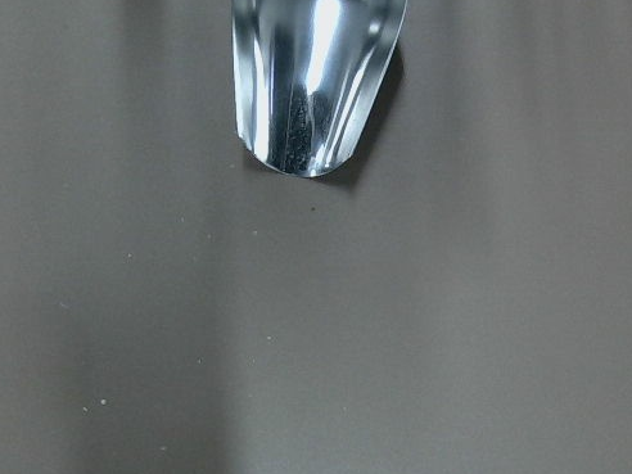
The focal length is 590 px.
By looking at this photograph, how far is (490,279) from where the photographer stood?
35.6 centimetres

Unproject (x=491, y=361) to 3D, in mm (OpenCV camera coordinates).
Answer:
(106, 75, 350)

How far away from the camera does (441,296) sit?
1.165 feet

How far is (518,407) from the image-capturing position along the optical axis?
0.347 meters

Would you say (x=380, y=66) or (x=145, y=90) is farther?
(x=145, y=90)

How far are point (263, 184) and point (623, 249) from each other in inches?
8.85

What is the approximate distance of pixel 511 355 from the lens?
351mm

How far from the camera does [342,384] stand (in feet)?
1.149

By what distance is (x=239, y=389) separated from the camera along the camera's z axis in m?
0.351

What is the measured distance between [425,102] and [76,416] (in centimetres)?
28.0

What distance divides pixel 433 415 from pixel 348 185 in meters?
0.148

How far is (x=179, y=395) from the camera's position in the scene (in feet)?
1.151

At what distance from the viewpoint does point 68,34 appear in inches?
14.76

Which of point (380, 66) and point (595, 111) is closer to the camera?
point (380, 66)

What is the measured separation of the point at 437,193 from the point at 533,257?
2.79 inches

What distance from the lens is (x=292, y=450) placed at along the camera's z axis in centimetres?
34.6

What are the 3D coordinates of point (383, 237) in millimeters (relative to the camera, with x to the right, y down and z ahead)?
(41, 0, 360)

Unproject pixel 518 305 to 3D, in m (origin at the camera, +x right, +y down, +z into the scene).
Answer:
(0.123, 0.041, 0.354)

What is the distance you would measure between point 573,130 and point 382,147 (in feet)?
0.395

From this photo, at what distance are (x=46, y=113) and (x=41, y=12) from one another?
0.063 meters
